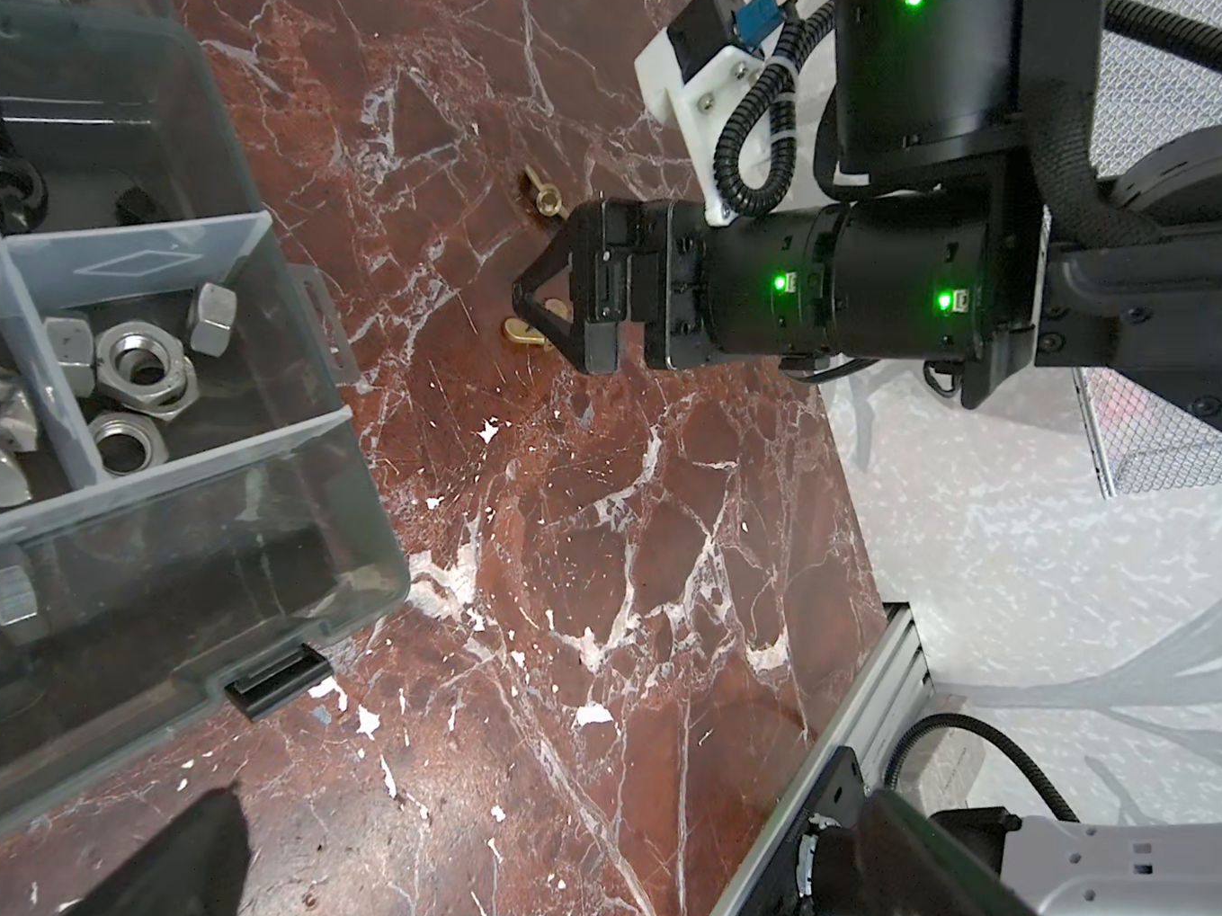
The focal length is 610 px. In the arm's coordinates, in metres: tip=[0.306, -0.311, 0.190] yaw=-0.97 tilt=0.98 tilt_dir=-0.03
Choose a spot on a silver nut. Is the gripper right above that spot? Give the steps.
Silver nut: at (217, 302)
Spot straight below the gripper: (234, 735)
Gap right in the picture ~ -0.031 m
Gap up in the picture ~ 0.139 m
Picture right, in the arm's axes = (cos(yaw), sin(yaw)) = (cos(-0.97), sin(-0.97)) = (0.565, -0.825)
Picture up, in the arm's axes = (-sin(yaw), cos(yaw)) = (0.825, 0.565)
Move = gap right * picture right + gap up * picture up = -0.031 * (0.565, -0.825) + 0.139 * (0.825, 0.565) = (0.097, 0.104) m
Goal = tip + move = (0.306, -0.311) + (0.097, 0.104) = (0.403, -0.207) m
Distance to move = sqrt(0.097**2 + 0.104**2) = 0.142 m
Lined up (within 0.02 m)? 0.142 >= 0.02, so no
